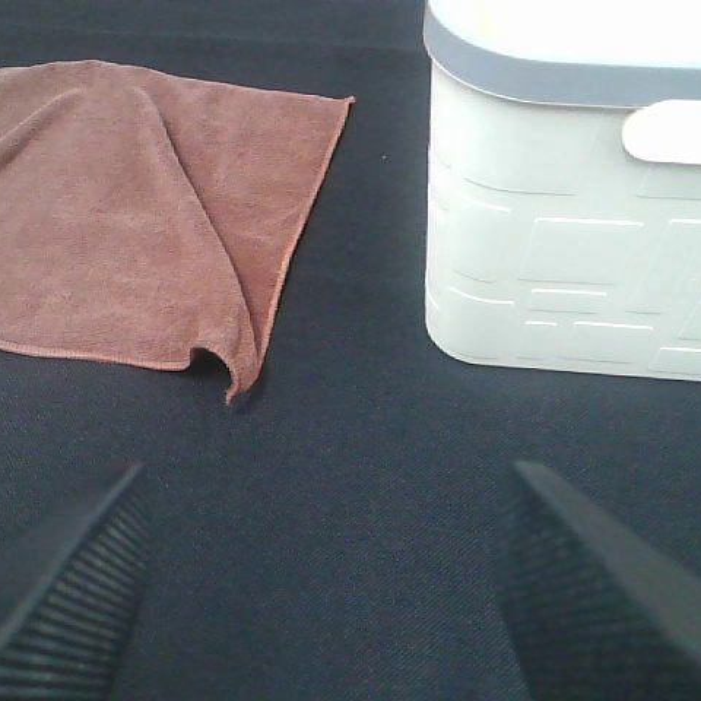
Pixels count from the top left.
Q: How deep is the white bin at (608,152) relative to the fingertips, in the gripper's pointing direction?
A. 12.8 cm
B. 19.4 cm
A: B
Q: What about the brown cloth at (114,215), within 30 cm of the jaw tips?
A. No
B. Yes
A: A
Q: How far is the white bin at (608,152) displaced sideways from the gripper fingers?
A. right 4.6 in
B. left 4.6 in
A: A
